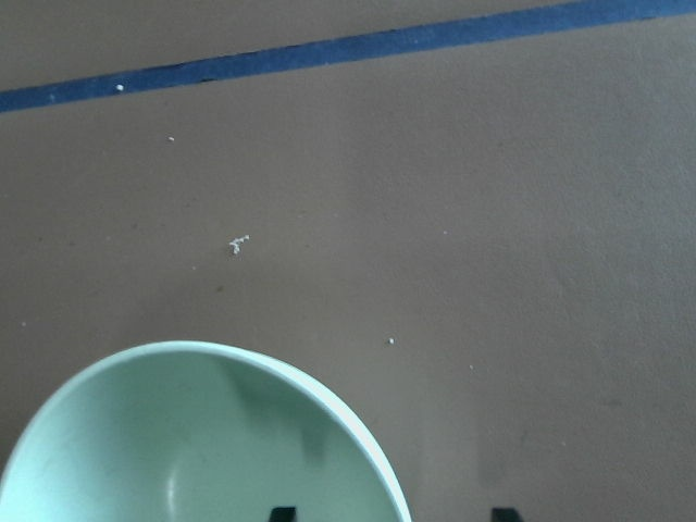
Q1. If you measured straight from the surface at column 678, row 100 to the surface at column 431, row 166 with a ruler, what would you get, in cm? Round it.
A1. 9 centimeters.

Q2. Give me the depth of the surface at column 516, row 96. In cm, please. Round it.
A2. 19 centimeters.

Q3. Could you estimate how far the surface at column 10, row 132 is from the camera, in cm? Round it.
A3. 23 centimeters.

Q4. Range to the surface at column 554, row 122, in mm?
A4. 183 millimeters.

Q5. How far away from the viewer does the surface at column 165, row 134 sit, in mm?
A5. 216 millimeters.

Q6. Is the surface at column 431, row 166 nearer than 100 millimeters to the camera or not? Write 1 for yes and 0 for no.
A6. 0

